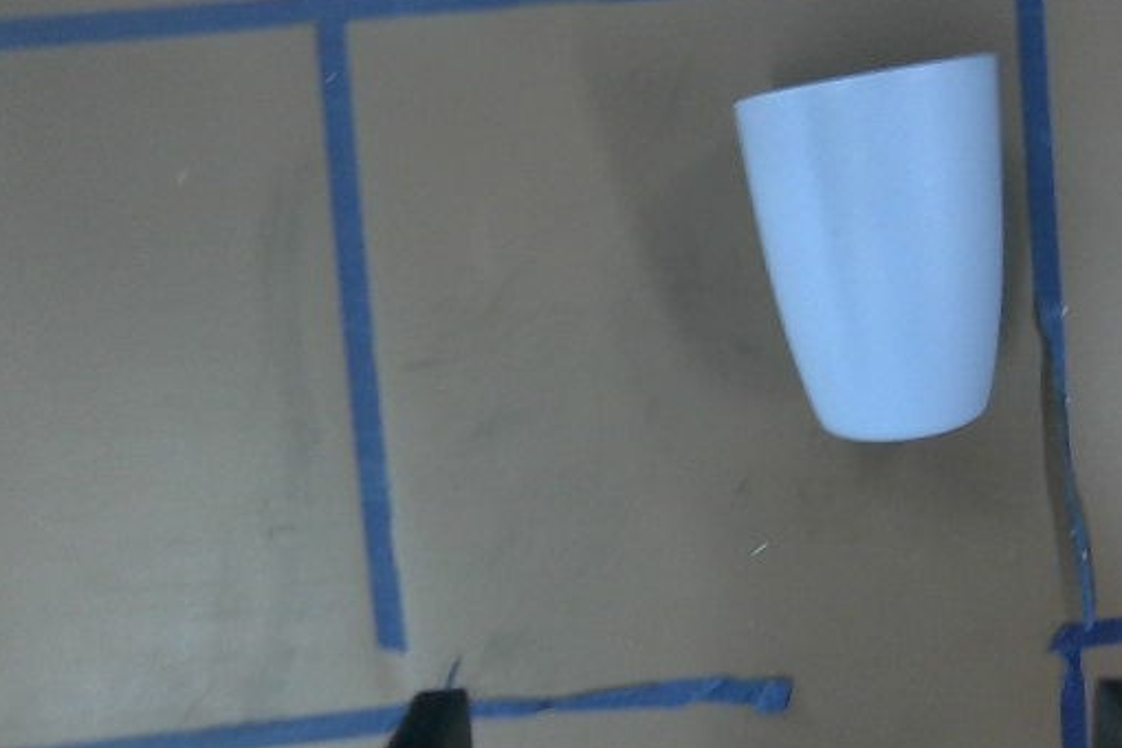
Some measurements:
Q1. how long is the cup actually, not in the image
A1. 10.6 centimetres

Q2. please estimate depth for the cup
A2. 28.2 centimetres

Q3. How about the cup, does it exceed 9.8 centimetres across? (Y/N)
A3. N

